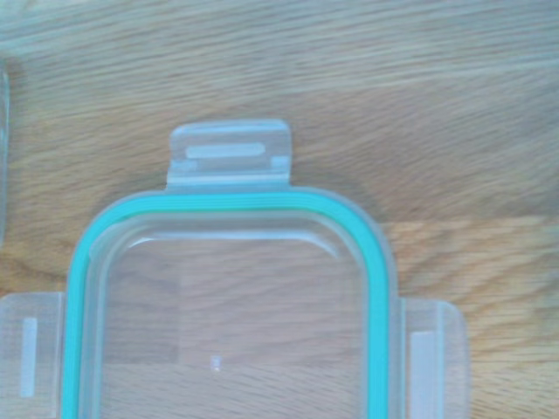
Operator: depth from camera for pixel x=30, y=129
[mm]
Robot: about 230 millimeters
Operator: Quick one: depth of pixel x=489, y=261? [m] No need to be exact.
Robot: about 0.18 meters
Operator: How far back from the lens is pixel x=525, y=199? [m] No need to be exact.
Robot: about 0.18 meters
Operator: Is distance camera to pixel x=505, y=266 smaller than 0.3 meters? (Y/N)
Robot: Y
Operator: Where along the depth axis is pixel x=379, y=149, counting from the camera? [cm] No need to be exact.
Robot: about 19 centimeters
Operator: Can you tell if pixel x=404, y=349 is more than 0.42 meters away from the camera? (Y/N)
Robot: N
